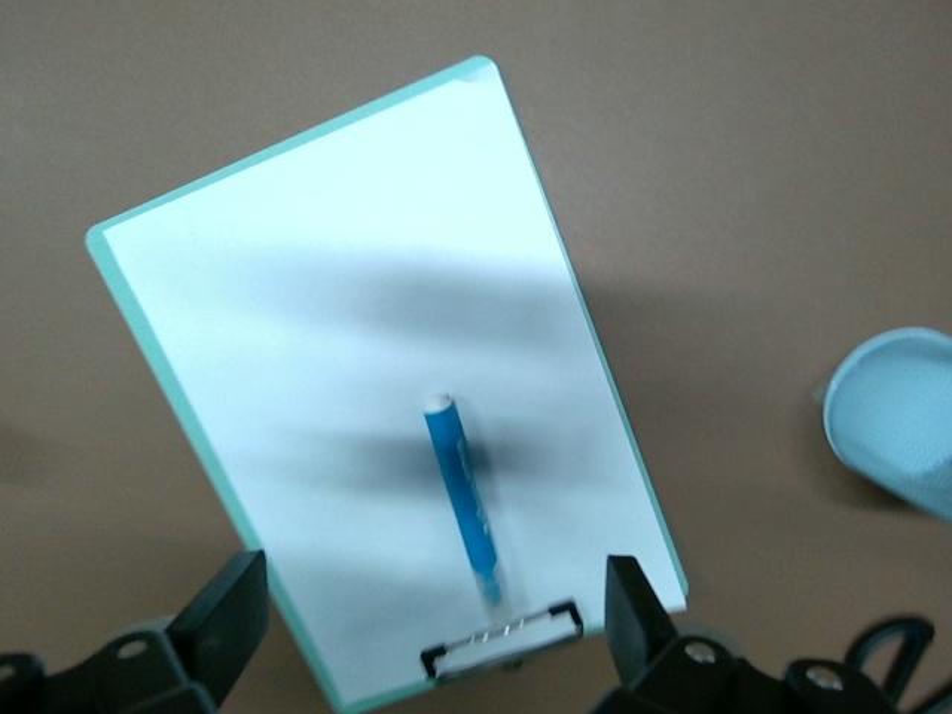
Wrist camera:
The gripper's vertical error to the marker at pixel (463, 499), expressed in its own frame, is 0.03 metres down.
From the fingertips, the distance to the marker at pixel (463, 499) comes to 0.14 metres.
